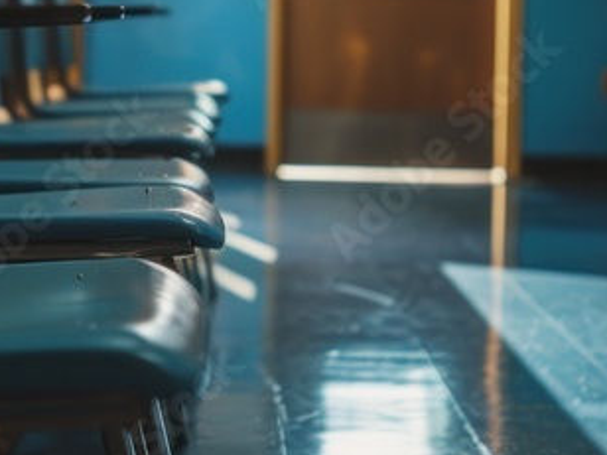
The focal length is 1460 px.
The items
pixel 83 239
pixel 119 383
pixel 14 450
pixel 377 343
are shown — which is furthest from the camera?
pixel 377 343

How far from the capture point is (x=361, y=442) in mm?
2367

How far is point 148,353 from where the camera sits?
964 millimetres

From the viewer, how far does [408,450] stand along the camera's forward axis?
91.8 inches

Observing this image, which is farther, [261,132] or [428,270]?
[261,132]

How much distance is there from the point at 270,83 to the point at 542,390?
13.4 ft

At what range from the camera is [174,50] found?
6647 mm

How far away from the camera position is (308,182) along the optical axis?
6471 mm

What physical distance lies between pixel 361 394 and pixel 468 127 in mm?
4356

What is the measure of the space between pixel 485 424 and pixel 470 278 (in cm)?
148

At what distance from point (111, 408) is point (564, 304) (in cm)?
276

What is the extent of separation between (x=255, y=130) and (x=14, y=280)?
557 centimetres

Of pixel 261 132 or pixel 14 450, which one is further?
pixel 261 132

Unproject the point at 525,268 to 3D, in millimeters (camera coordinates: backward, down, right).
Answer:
(-4156, 112, 616)

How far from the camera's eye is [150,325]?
3.31 ft

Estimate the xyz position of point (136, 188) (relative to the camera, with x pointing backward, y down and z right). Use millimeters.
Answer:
(-2021, -55, -231)

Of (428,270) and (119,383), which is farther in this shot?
(428,270)

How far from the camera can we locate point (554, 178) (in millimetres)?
6794

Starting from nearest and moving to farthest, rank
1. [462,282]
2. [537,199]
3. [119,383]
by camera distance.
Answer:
[119,383] → [462,282] → [537,199]

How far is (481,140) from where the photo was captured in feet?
22.7

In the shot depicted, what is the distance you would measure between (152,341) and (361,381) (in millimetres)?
1829

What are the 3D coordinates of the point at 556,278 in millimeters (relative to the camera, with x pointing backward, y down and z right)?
(-4010, 134, 678)

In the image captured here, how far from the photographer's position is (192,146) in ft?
9.08
